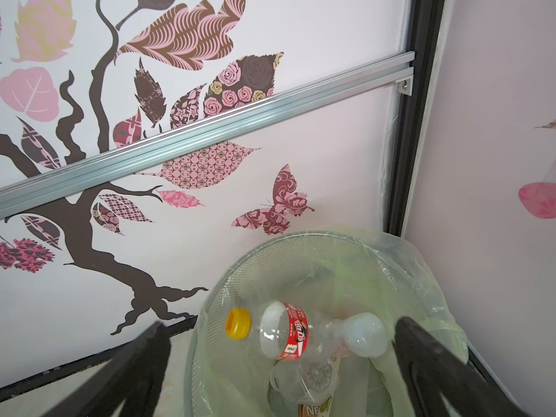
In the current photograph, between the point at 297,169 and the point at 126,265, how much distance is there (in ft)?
1.321

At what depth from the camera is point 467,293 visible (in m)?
0.438

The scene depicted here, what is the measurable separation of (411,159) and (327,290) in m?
0.286

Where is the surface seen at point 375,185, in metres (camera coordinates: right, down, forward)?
(0.229, -0.053, 0.542)

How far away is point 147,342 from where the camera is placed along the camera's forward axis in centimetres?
8.5

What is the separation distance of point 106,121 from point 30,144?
0.337ft

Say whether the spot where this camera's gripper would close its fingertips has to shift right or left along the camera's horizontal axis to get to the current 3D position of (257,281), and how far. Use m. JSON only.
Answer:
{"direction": "left", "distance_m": 0.030}

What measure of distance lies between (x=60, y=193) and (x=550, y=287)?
65.4cm

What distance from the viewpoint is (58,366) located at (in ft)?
1.995

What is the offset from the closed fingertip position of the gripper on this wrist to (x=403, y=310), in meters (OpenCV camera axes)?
(0.144, 0.062, 0.174)

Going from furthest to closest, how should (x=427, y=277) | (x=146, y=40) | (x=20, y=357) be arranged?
(x=20, y=357)
(x=146, y=40)
(x=427, y=277)

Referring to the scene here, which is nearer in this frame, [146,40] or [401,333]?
[401,333]

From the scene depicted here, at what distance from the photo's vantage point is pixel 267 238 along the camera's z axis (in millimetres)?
560

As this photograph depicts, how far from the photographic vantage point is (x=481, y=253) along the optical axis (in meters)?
0.376

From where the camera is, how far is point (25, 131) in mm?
308

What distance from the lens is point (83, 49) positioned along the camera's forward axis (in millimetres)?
270

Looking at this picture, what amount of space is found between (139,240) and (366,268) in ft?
1.392

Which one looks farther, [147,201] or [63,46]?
[147,201]

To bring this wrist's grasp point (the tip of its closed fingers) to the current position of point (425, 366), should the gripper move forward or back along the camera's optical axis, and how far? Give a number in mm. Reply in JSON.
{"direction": "back", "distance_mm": 19}

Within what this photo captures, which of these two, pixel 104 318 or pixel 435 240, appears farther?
pixel 104 318

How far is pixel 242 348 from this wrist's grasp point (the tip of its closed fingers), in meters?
0.282

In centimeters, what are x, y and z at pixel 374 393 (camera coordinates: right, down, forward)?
(15.7, 28.2, 39.3)

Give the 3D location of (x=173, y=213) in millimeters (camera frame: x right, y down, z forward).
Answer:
(-201, 7, 453)

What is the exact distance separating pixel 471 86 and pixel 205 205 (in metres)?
0.455

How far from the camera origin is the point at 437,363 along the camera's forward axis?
0.235 ft

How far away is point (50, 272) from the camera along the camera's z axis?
0.461 m

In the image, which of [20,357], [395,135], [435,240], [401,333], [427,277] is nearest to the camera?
[401,333]
